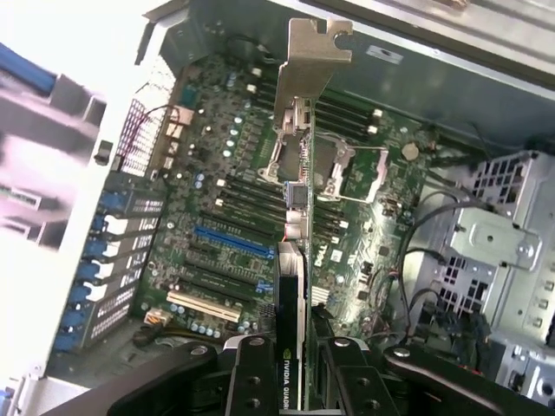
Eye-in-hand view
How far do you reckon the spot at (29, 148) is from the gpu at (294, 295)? Best guess: 43.1cm.
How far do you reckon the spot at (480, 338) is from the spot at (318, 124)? Best guess: 27.9cm.
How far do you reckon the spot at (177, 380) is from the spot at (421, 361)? Best guess: 6.6cm.
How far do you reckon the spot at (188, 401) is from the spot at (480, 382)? Best guess: 7.6cm.
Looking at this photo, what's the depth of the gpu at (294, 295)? Estimated at 13.6cm.
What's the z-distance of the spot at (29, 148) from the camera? Looks like 41.4cm.
